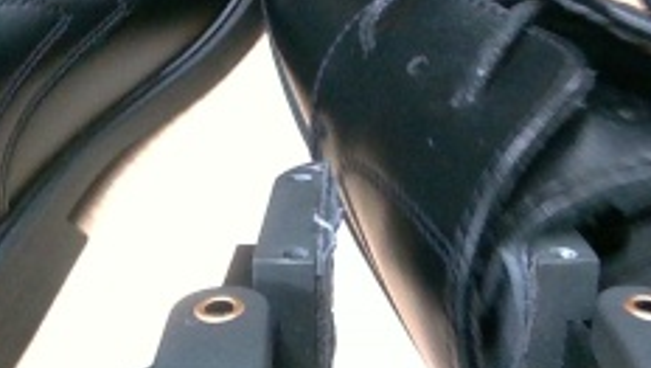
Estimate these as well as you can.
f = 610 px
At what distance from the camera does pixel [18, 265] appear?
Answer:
20 centimetres.
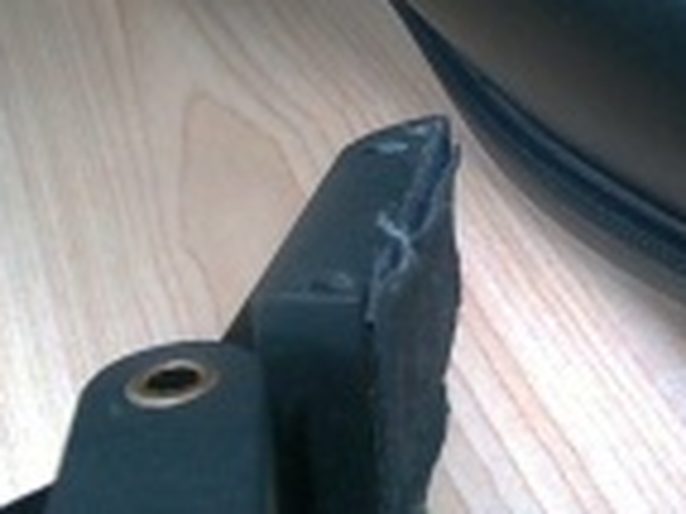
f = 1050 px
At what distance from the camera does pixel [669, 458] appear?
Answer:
14 centimetres.
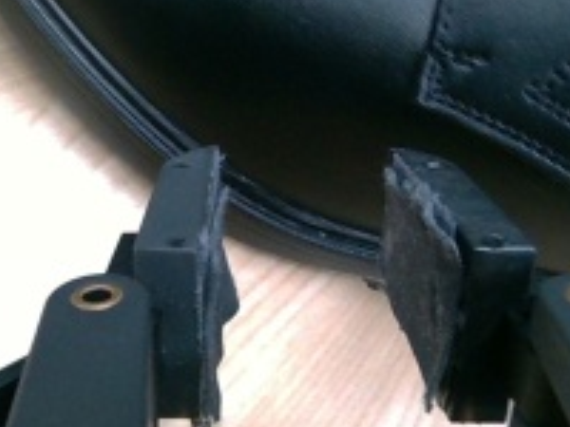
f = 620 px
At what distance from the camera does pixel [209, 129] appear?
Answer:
14 centimetres.
